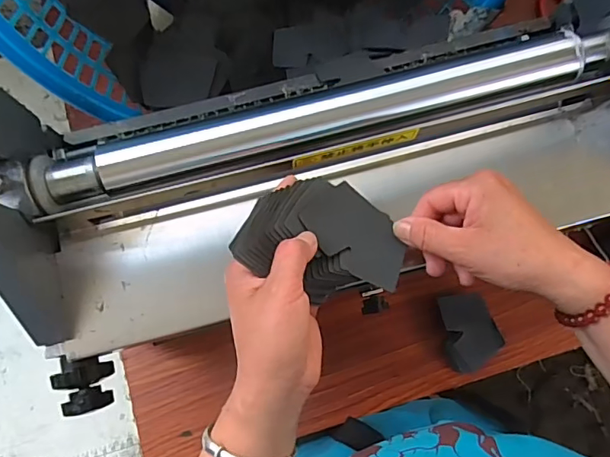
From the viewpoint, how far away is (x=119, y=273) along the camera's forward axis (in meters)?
0.393

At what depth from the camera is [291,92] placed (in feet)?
1.541

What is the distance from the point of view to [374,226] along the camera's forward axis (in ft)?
1.195

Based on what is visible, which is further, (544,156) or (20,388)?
(20,388)

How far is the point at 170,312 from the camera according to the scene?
385mm

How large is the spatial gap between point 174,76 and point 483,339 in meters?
0.444

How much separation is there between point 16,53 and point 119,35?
123 mm

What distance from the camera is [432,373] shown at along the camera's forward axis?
55.0 cm

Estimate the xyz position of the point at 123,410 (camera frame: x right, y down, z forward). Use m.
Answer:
(-0.202, 0.205, 0.555)

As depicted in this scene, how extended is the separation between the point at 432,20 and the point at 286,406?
1.529 ft

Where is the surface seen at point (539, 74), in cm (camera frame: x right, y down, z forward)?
(19.1, -12.6, 40.1)

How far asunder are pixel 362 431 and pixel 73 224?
300 millimetres

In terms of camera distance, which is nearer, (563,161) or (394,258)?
(394,258)

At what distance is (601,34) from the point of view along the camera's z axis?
39.8cm

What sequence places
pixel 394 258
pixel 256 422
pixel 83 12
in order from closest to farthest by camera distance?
1. pixel 256 422
2. pixel 394 258
3. pixel 83 12

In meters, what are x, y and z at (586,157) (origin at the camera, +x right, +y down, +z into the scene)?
(0.238, -0.060, 0.413)

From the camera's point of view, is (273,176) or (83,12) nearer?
(273,176)

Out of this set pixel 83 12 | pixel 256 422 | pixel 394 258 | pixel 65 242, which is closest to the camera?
pixel 256 422

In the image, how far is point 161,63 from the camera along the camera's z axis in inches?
21.25

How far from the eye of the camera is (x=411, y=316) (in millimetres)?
555

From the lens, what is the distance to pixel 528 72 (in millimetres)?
405

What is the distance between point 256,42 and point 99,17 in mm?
164

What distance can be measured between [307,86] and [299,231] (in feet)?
0.620
